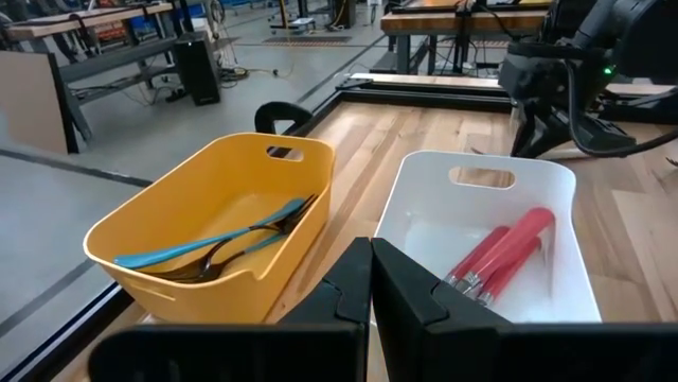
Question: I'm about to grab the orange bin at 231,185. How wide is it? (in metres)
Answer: Maybe 0.200 metres.

